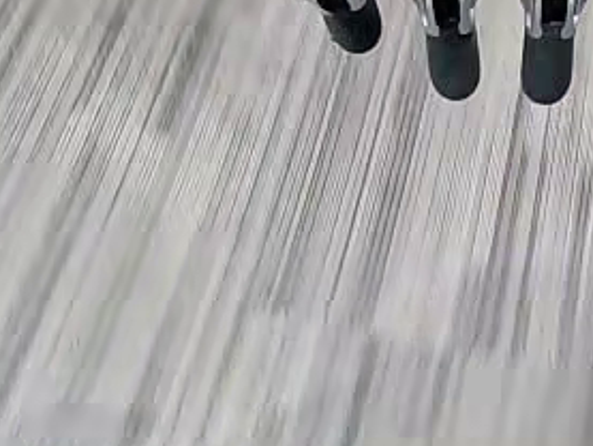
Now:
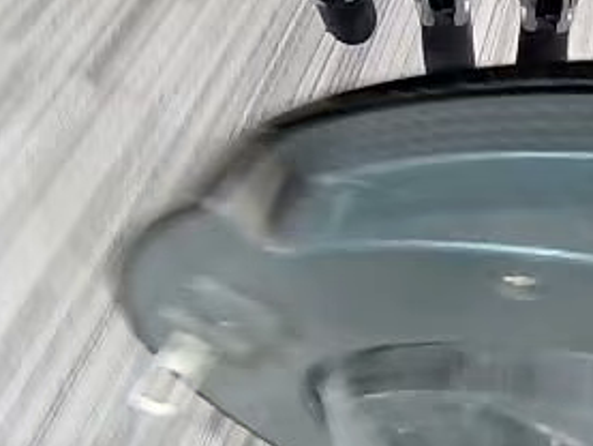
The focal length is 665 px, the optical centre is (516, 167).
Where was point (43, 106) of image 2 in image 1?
[135, 160]
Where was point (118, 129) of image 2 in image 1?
[209, 170]
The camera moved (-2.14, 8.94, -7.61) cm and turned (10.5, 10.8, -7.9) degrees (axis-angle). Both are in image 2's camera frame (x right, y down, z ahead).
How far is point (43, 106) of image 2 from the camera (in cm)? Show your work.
In image 1: (135, 160)
Lens distortion: small
Corrected for the turn = (135, 160) rotated by (-10.5, -10.8, 7.9) degrees = (-62, 220)
Disparity in y = 220 − 106 = 114 px
Pixels from centre = 220 − 167 = 53 px
Depth = (focal length × move down − pixels from centre × move ahead) ÷ disparity = (665 × 8.94 − 53 × (-7.61)) ÷ 114 = (5945.1 − (-403.33)) ÷ 114 = 6348.43 ÷ 114 = 55.7 cm
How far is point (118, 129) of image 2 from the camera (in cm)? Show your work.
In image 1: (209, 170)
Lens distortion: small
Corrected for the turn = (209, 170) rotated by (-10.5, -10.8, 7.9) degrees = (29, 243)
Disparity in y = 243 − 129 = 114 px
Pixels from centre = 243 − 167 = 76 px
Depth = (focal length × move down − pixels from centre × move ahead) ÷ disparity = (665 × 8.94 − 76 × (-7.61)) ÷ 114 = (5945.1 − (-578.36)) ÷ 114 = 6523.46 ÷ 114 = 57.2 cm
